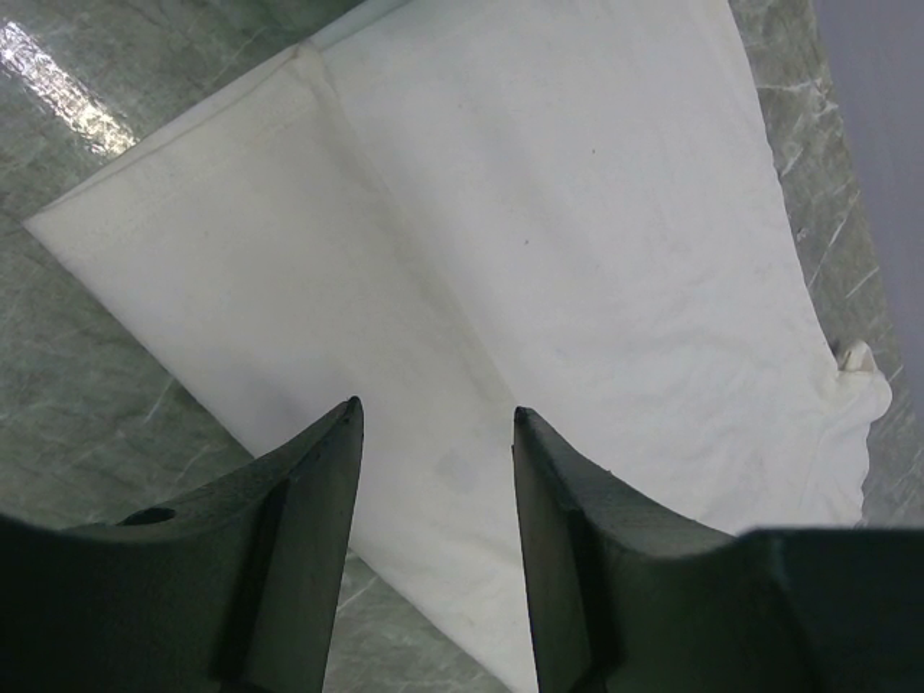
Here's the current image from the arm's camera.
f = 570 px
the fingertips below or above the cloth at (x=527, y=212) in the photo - Below.
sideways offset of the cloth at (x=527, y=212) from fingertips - Right 39 millimeters.
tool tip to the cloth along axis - 161 millimeters.
